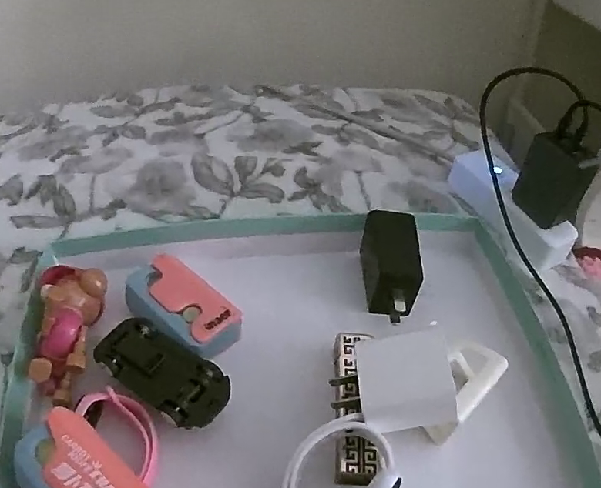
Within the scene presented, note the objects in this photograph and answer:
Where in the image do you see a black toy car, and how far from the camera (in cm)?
(166, 375), 21.1 cm

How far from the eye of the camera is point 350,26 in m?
0.531

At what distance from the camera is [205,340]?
9.14 inches

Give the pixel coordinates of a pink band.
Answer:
[130,432]

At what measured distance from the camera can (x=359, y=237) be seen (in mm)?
315

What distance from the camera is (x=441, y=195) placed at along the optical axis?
0.384 metres

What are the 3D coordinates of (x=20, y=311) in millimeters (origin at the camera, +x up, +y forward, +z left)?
(-35, 265, 178)

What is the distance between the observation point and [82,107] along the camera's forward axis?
47.9 centimetres

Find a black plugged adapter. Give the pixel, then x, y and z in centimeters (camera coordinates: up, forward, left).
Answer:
[552, 182], at (5.5, 30.7, -18.0)

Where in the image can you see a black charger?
(391, 266)

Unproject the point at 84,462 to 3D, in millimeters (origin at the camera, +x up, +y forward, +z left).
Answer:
(-84, 158, 85)

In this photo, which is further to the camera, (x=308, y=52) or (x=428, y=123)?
(x=308, y=52)

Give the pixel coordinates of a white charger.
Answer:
[404, 391]

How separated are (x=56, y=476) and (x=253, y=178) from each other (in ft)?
0.868

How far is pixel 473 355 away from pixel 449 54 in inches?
18.13

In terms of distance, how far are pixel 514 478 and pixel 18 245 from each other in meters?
0.359

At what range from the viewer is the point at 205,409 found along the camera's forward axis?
0.199 metres

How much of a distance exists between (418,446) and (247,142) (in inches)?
11.65

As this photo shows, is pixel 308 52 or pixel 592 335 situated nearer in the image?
pixel 592 335

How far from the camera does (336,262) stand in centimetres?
31.0

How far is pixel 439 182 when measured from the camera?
1.312 feet

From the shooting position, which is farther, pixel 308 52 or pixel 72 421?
pixel 308 52
